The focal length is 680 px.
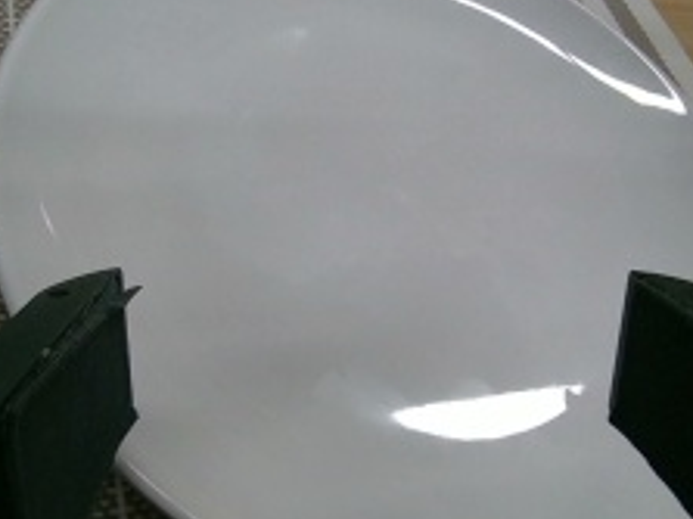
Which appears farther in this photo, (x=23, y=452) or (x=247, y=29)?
(x=247, y=29)

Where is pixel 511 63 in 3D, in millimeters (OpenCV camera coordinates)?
(52, -63, 220)

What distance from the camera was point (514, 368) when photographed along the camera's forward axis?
16.5 cm

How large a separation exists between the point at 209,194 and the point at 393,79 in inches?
2.95

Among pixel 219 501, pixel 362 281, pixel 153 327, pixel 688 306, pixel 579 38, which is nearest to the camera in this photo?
pixel 688 306

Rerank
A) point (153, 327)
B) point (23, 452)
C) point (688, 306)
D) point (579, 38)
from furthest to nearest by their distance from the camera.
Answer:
point (579, 38) > point (153, 327) > point (688, 306) > point (23, 452)

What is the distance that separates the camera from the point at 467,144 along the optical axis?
0.661 ft

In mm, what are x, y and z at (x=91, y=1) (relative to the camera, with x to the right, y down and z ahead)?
(-61, -62, 159)

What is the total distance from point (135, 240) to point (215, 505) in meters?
0.06

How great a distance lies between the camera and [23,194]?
12.8 cm

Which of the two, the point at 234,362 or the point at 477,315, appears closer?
the point at 234,362

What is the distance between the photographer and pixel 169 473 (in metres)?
0.11

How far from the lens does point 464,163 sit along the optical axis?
19.7 centimetres

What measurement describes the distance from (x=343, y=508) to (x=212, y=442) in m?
0.03

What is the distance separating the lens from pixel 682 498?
0.277 ft

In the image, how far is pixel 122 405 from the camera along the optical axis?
0.287 ft

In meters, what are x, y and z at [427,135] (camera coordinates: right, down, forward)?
(0.023, -0.036, 0.198)

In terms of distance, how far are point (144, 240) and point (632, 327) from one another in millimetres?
98

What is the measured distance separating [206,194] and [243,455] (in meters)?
0.07

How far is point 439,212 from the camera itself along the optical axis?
0.604ft

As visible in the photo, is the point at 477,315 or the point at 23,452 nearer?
the point at 23,452

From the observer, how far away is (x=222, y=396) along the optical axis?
0.433 feet

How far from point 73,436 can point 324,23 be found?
6.30 inches
